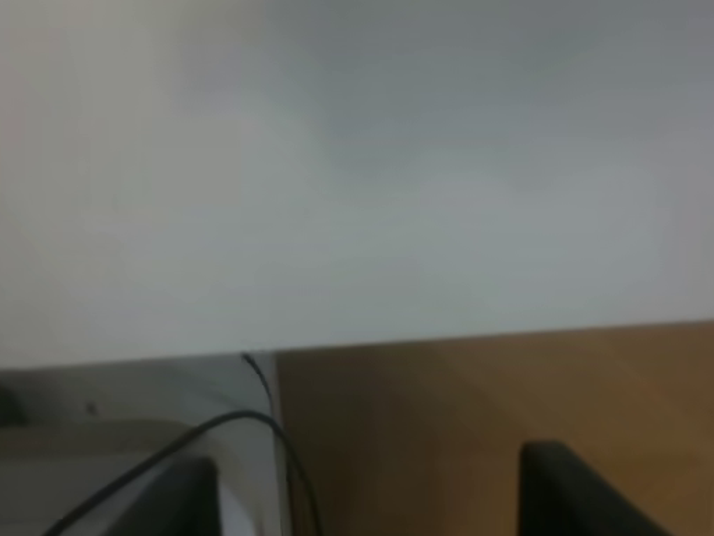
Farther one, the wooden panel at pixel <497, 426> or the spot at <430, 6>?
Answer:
When the wooden panel at pixel <497, 426> and the spot at <430, 6> are compared by camera distance, the farther is the wooden panel at pixel <497, 426>.
